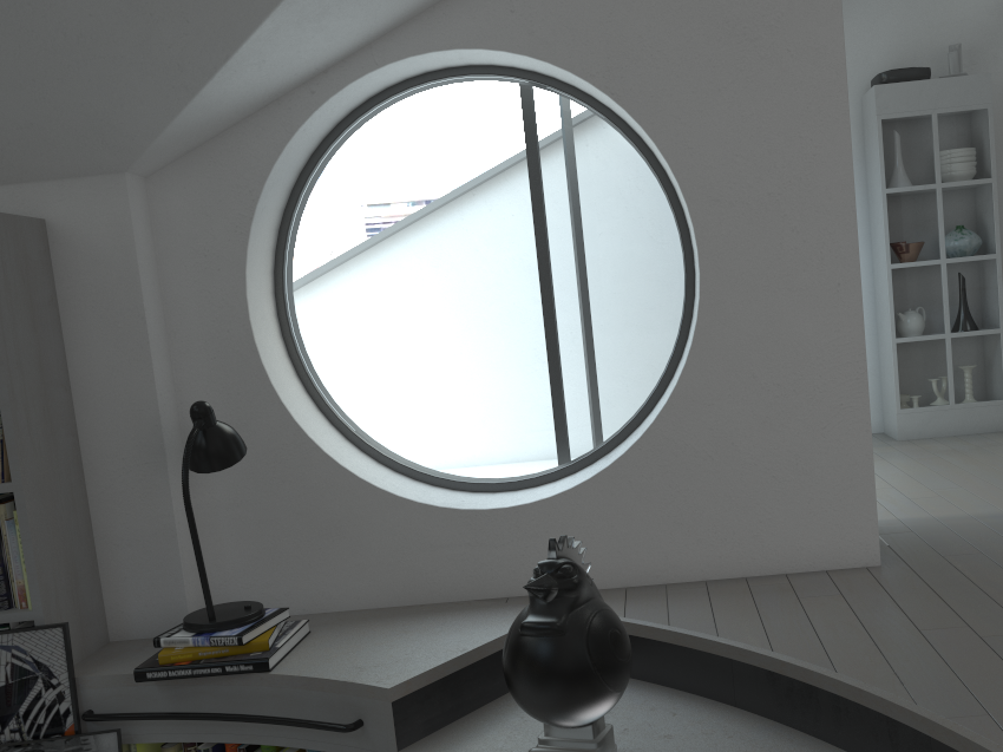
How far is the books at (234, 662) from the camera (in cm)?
311.4
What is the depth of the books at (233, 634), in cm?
310.7
